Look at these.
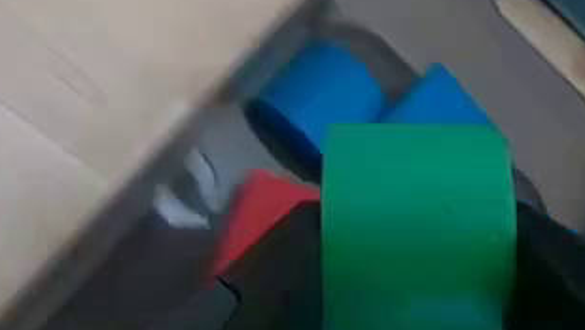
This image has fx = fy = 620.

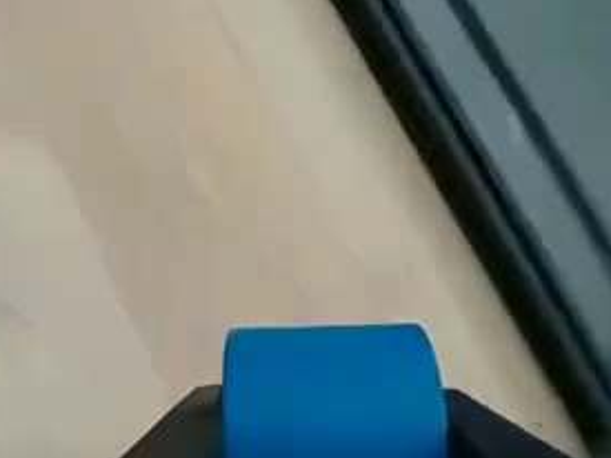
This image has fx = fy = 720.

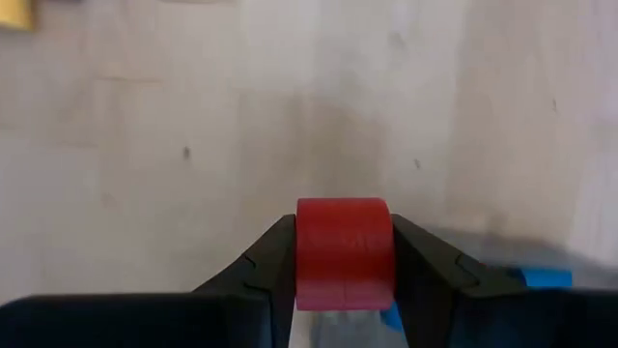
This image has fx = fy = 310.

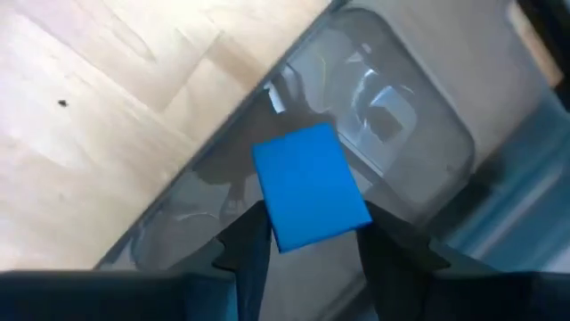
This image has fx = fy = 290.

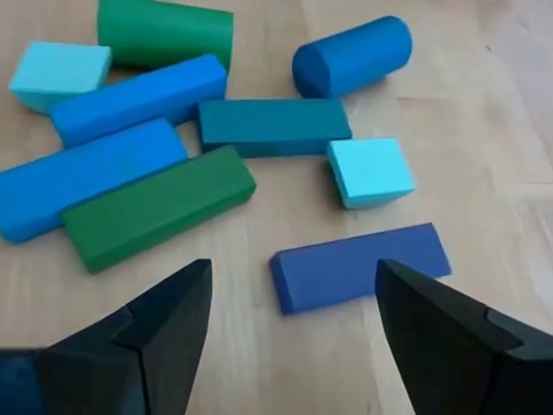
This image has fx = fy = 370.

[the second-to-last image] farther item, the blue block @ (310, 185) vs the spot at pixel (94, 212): The spot at pixel (94, 212).
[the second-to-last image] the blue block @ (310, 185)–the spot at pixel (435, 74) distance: 105 mm.
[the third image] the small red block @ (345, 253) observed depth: 90 mm.
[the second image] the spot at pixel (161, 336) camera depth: 255 mm.
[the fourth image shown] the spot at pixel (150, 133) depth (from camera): 132 mm.
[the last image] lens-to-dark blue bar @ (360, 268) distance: 154 mm.
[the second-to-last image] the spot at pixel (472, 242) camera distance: 157 mm.
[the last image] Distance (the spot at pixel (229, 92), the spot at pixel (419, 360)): 154 mm.
